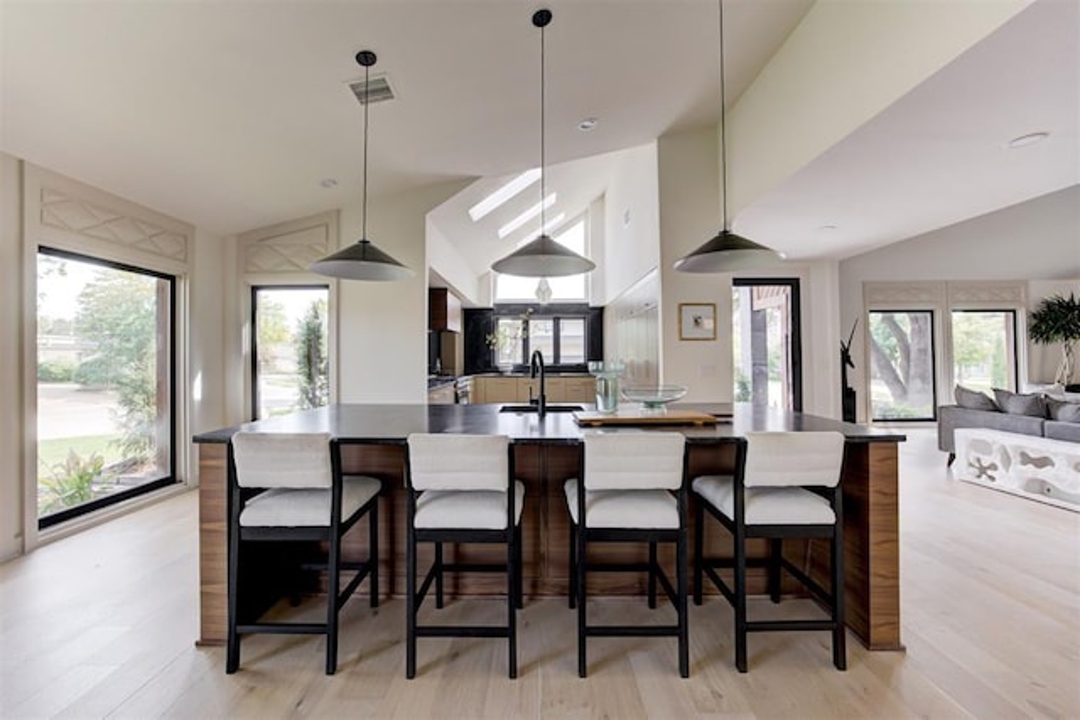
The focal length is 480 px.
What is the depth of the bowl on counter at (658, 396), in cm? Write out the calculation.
Edge pixels: (622, 397), (686, 393)
Actual span ≈ 35.0 cm
Span in the image = √((686 − 622)² + (397 − 393)²) = 64 px
Depth = focal length × actual span / span in the image = 480 × 35.0 / 64 = 262.5 cm
